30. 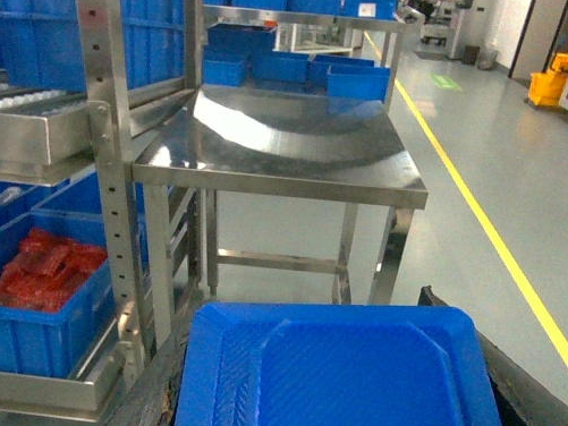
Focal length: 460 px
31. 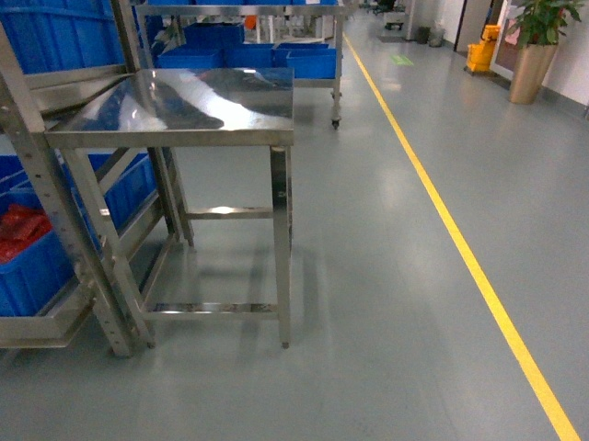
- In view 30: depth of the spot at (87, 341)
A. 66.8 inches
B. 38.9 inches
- B.
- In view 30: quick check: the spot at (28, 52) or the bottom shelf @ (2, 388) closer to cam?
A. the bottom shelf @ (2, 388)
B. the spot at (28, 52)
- A.
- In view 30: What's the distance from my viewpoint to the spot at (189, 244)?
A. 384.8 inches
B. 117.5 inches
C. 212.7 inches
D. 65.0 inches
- D.
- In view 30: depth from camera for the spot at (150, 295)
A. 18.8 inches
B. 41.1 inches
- B.
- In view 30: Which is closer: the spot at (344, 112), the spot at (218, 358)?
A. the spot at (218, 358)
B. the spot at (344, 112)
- A.
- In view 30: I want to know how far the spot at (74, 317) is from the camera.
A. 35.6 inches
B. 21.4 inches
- A.
